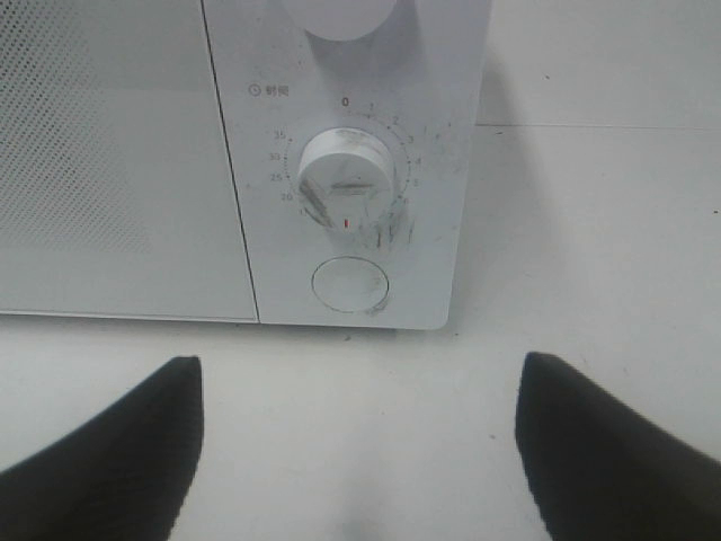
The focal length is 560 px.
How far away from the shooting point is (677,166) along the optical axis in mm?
429

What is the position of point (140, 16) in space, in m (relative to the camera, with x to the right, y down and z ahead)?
(-0.073, -0.077, 0.188)

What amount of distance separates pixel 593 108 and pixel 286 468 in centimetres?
41.6

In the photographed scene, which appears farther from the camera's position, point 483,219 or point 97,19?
point 483,219

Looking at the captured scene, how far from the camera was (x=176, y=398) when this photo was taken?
10.2 cm

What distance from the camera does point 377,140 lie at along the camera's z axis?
0.21 metres

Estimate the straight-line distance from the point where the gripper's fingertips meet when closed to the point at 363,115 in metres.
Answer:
0.12

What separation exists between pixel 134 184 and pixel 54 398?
0.379ft

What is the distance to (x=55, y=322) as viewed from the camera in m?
0.30

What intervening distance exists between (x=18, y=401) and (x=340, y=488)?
158 mm

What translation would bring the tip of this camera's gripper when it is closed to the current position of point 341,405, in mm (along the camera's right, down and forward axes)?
(-9, 42, 143)

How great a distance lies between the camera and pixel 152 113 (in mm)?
210

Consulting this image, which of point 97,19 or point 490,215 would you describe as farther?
point 490,215

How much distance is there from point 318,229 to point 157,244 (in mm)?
74

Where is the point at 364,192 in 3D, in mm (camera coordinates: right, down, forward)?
(2, -21, 205)

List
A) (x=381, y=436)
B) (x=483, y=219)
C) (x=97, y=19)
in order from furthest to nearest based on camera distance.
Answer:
(x=483, y=219)
(x=381, y=436)
(x=97, y=19)

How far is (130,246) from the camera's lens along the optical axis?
253 mm

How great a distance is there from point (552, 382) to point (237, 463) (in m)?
0.18

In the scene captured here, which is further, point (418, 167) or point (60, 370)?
point (60, 370)

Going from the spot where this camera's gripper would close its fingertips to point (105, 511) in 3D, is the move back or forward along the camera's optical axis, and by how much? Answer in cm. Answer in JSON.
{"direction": "back", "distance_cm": 4.4}

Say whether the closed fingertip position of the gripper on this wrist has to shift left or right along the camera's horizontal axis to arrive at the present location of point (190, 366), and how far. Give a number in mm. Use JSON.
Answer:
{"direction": "left", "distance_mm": 33}

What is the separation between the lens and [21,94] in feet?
0.69

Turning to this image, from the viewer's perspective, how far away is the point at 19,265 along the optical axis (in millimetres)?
263

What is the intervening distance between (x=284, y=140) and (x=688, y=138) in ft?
1.28

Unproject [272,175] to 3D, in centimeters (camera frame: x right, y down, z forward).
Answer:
(-3.5, -2.9, 22.3)

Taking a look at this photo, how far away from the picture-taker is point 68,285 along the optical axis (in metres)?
0.27

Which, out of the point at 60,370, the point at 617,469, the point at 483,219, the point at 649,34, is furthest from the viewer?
the point at 649,34
